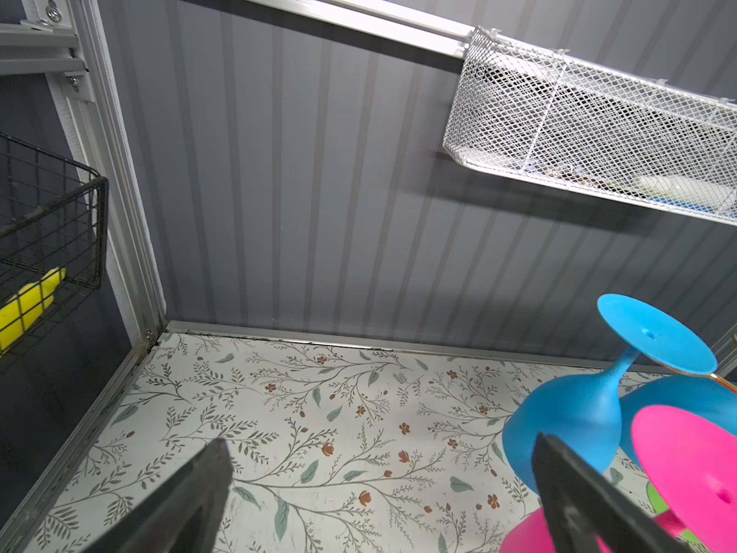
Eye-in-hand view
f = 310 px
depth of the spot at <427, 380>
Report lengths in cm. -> I'd say 54.0 cm.
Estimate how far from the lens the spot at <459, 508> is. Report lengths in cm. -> About 38.7 cm.
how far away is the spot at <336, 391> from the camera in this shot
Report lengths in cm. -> I'd say 49.4 cm.
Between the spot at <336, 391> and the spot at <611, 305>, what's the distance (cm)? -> Best guess: 38.4 cm.
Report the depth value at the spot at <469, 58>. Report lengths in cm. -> I'd say 34.3 cm.
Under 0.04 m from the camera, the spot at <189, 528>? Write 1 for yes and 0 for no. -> 0
